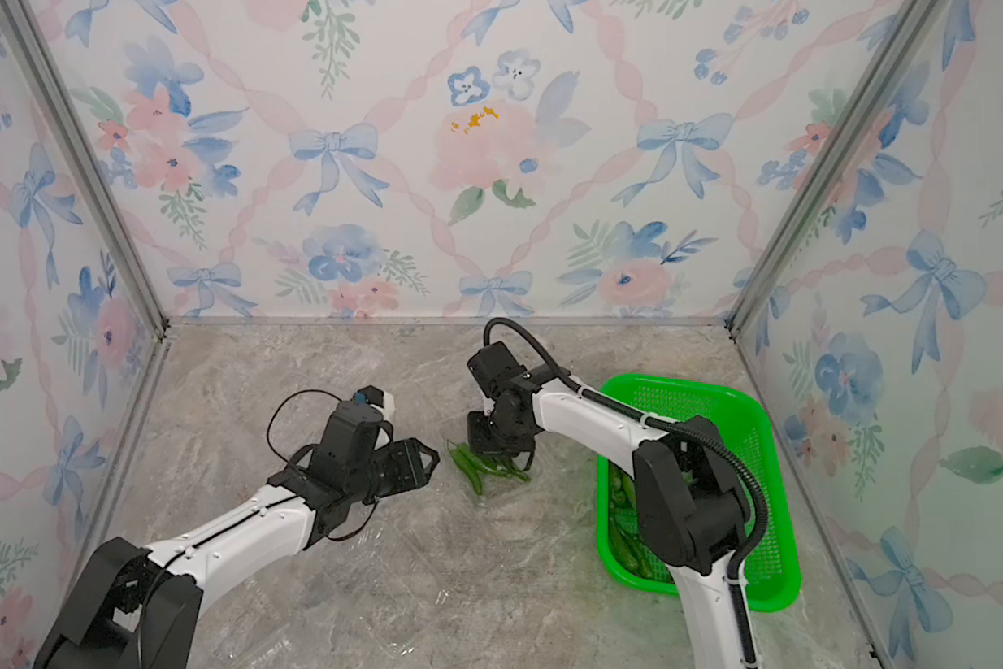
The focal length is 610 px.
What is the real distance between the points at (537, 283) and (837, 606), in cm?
71.6
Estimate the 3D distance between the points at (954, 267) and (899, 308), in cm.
9.7
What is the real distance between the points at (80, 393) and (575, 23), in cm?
95.1
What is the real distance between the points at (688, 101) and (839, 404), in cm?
53.9
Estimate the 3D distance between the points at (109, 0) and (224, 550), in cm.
76.3
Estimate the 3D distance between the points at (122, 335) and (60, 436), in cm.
27.0
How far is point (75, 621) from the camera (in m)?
0.46
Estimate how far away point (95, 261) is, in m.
1.06
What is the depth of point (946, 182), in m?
0.79
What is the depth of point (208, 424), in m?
1.07
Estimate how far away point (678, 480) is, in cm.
58.1
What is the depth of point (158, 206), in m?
1.06
